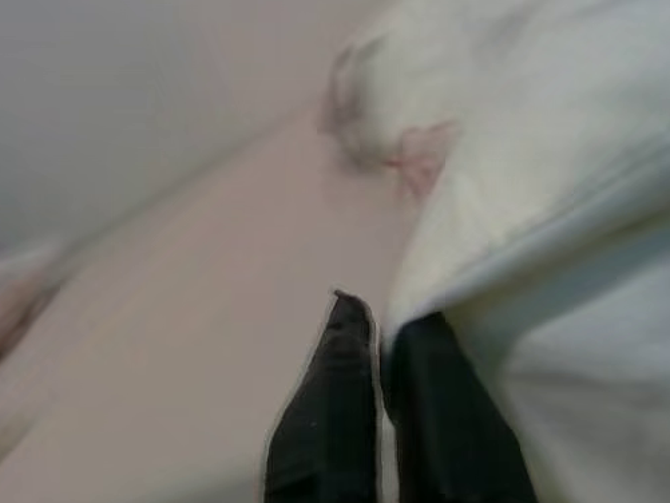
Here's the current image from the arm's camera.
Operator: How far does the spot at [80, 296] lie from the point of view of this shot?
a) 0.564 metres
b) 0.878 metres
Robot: b) 0.878 metres
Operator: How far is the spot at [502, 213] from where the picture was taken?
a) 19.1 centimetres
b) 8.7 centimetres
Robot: b) 8.7 centimetres
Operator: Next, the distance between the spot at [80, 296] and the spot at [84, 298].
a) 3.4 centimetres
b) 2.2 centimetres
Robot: a) 3.4 centimetres
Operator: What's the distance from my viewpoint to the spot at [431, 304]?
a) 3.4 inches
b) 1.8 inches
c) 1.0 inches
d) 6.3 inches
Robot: a) 3.4 inches
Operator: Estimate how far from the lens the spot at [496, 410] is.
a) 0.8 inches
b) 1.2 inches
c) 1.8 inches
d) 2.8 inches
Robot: d) 2.8 inches
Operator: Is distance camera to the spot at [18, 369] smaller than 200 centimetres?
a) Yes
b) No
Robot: a) Yes
